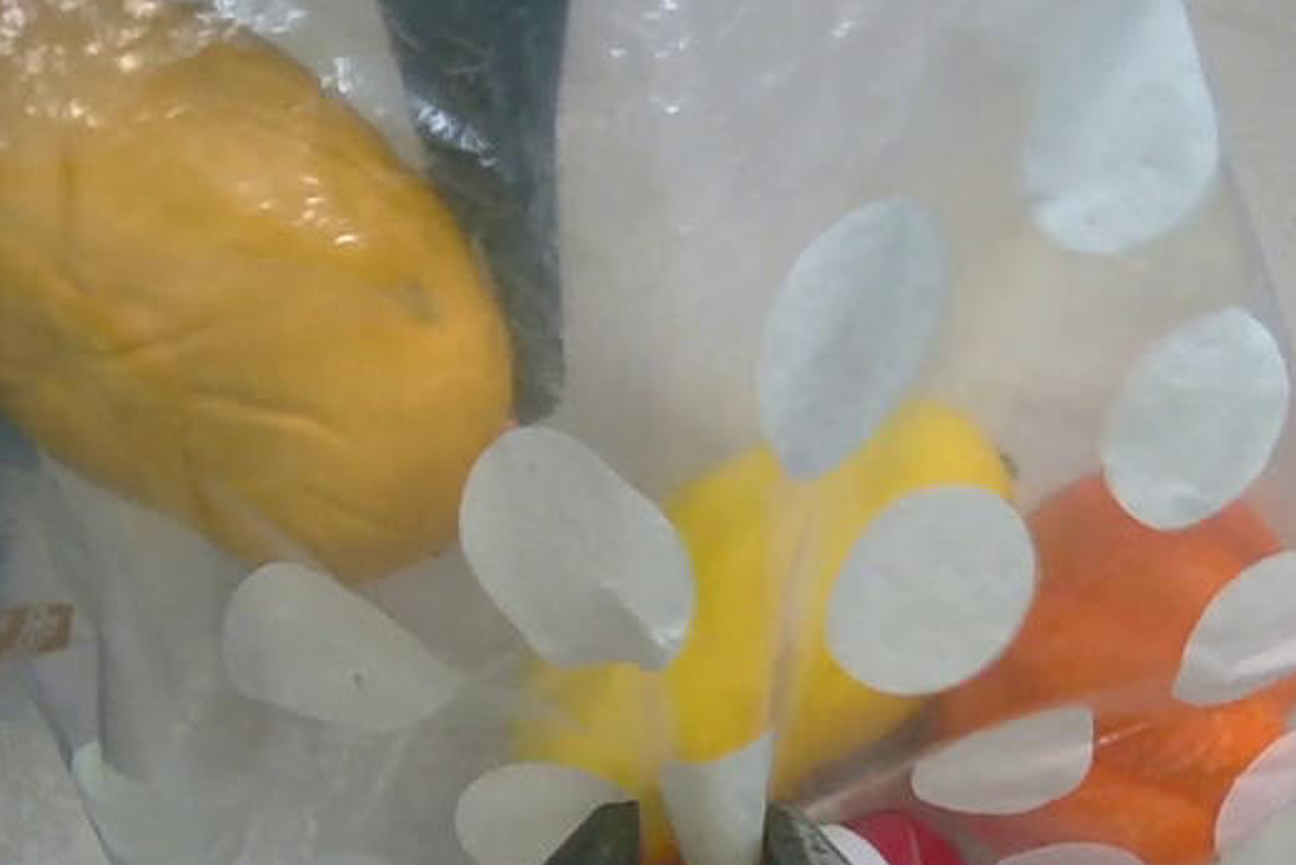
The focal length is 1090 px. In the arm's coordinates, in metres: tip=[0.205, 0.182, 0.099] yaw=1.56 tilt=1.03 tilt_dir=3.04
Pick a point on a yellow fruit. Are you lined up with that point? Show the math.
Yellow fruit: pixel (194, 277)
Where the gripper would land if it went straight down: (701, 820)
Offset right in the picture: about -0.063 m
Offset up in the picture: about 0.059 m
Picture right, in the arm's axes = (cos(yaw), sin(yaw)) = (cos(1.56), sin(1.56)) = (0.011, 1.000)
Picture up, in the arm's axes = (-sin(yaw), cos(yaw)) = (-1.000, 0.011)
Move = offset right * picture right + offset up * picture up = -0.063 * (0.011, 1.000) + 0.059 * (-1.000, 0.011) = (-0.060, -0.062) m
Goal = tip + move = (0.205, 0.182) + (-0.060, -0.062) = (0.145, 0.120) m
Distance to move = sqrt((-0.060)^2 + (-0.062)^2) = 0.086 m
Lined up (within 0.02 m)? 0.086 >= 0.02, so no
